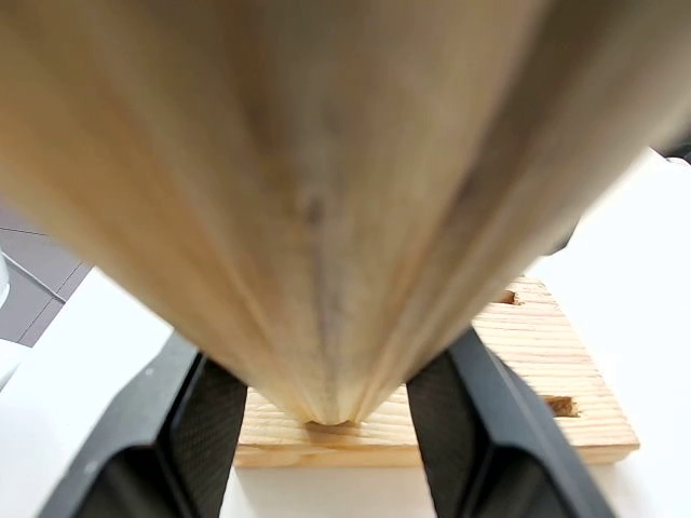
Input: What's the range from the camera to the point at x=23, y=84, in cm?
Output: 3.4cm.
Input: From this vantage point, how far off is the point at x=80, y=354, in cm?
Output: 19.0cm.
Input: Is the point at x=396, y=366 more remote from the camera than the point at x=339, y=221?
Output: Yes.
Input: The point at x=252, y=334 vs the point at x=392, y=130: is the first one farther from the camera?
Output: Yes.
